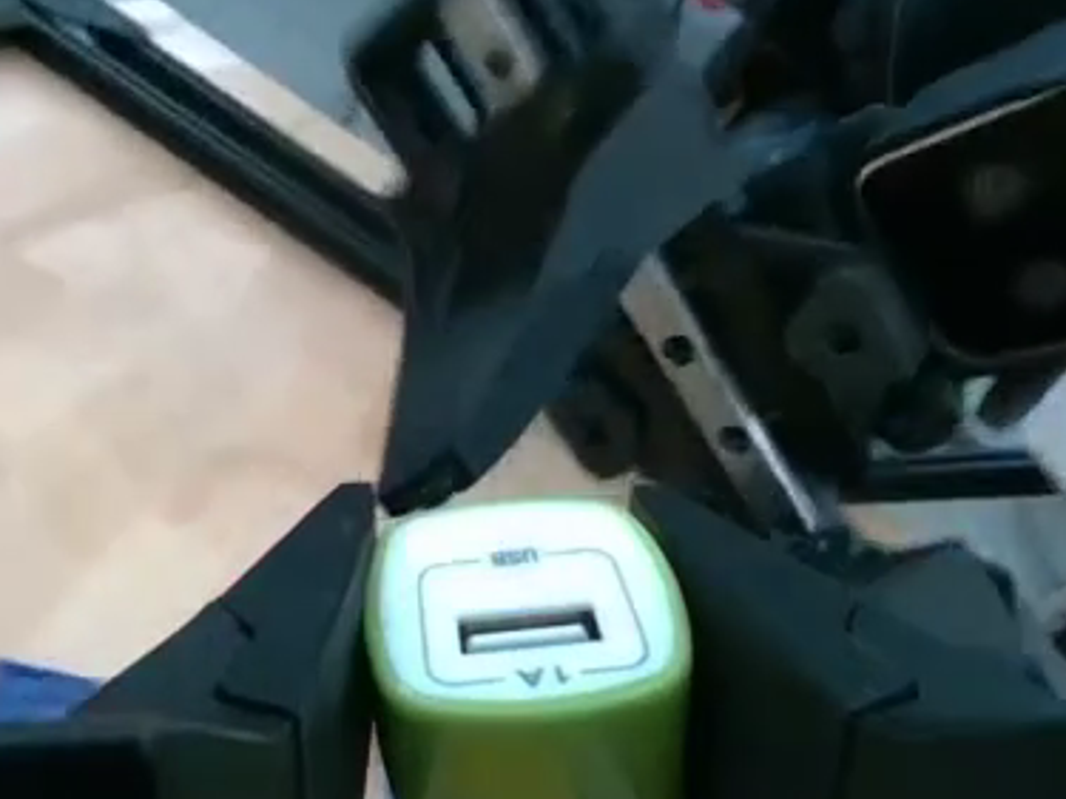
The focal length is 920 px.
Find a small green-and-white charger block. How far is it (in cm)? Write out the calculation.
Pixel: (530, 629)
Edges: (376, 679), (689, 679)
Size in the image = 689 - 376 = 313 px
True size ≈ 2.6 cm
Distance from the camera = focal length * true size / size in the image = 920 * 2.6 / 313 = 7.6 cm
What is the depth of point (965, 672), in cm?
6.3
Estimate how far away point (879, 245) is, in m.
0.163
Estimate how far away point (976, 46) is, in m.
0.188
